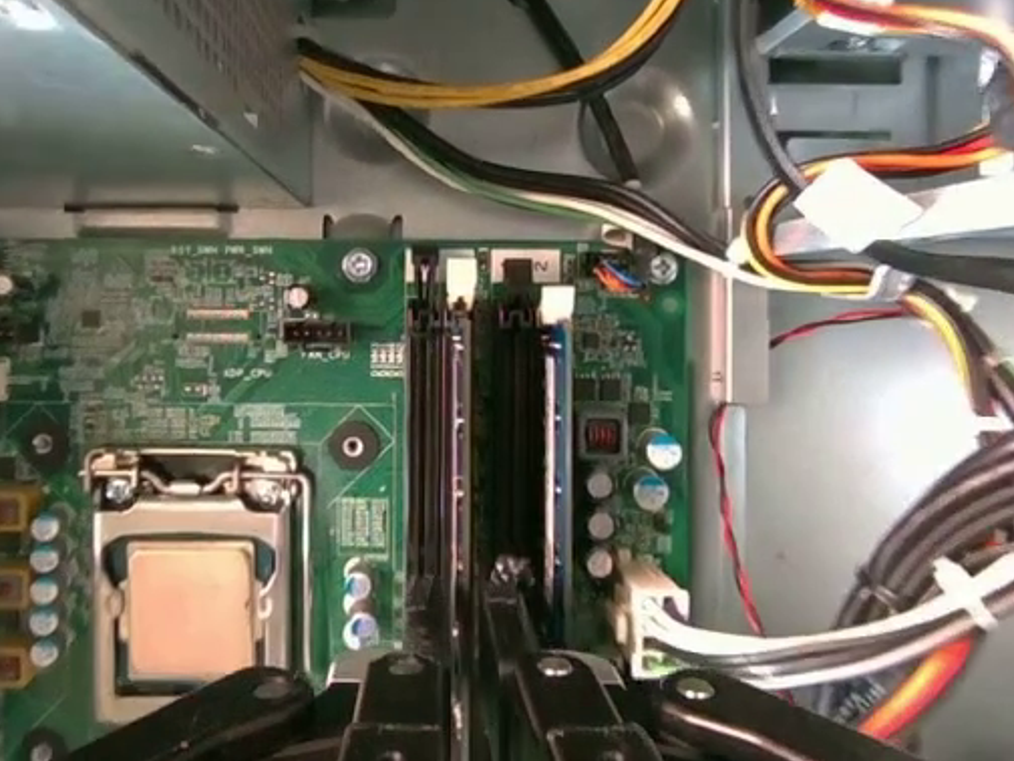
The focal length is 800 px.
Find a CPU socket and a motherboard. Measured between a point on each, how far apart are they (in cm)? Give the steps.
CPU socket: at (186, 578), depth ≈ 18.5 cm
Motherboard: at (77, 389), depth ≈ 19.1 cm
Gap in the image plane ≈ 5.2 cm
Depth gap = 19.1 - 18.5 = 0.6 cm
Straight-line distance = √(gap in the image plane² + depth gap²) = √(5.2² + 0.6²) = 5.2 cm
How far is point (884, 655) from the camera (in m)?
0.14
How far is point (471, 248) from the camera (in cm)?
18.6
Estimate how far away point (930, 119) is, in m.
0.20
